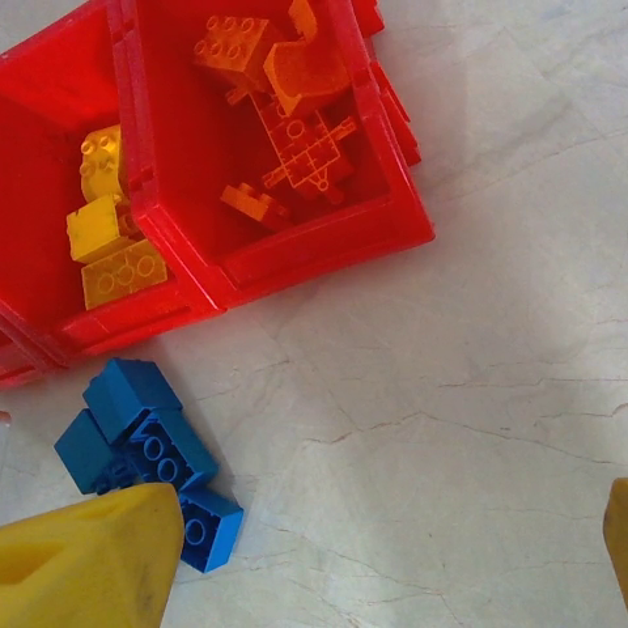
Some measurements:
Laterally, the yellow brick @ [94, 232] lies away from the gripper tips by 17.6 cm to the left.
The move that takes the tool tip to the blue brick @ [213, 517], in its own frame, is 9.2 cm to the left, 14.3 cm down and 12.7 cm forward.
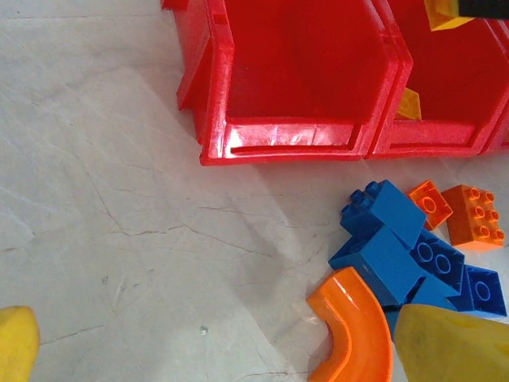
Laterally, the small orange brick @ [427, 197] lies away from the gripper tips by 16.8 cm to the right.
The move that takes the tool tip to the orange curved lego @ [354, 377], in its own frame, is 8.0 cm to the right, 11.2 cm down and 6.6 cm forward.
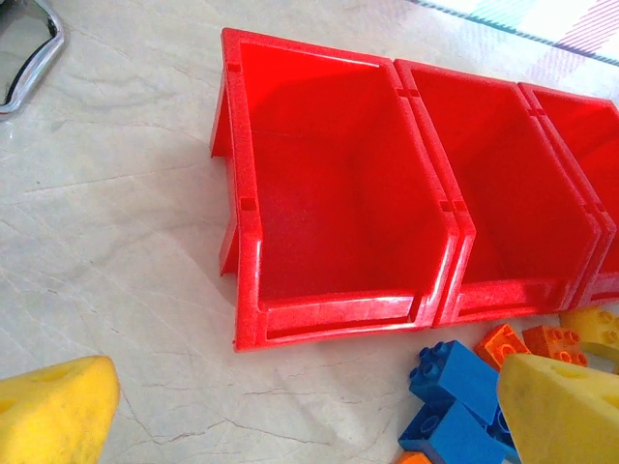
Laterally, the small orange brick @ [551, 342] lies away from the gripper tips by 17.9 cm to the right.
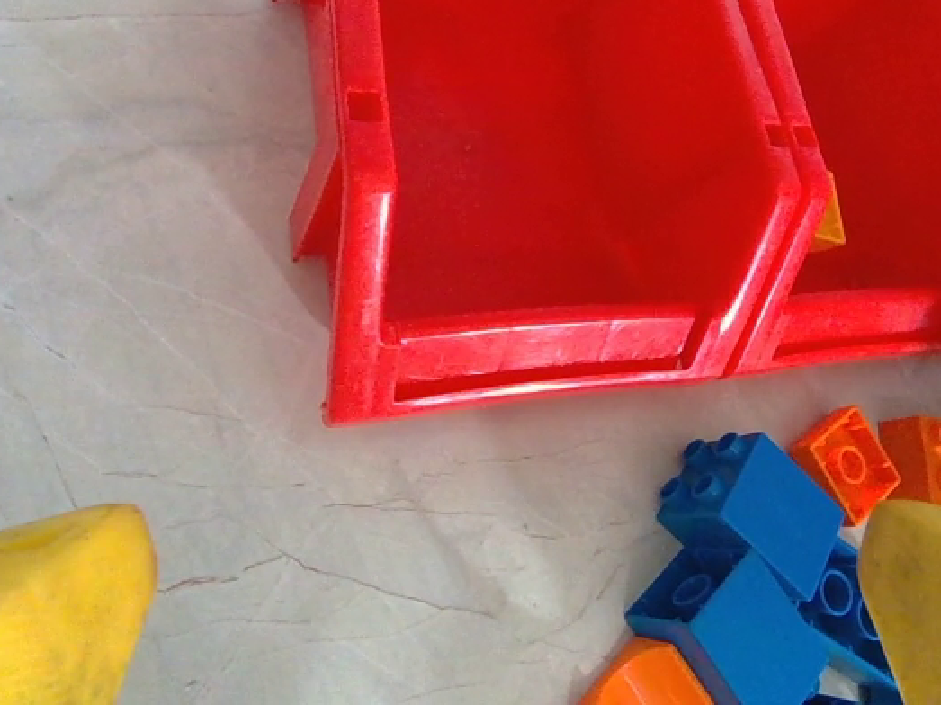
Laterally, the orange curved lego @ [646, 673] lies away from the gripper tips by 4.0 cm to the right.
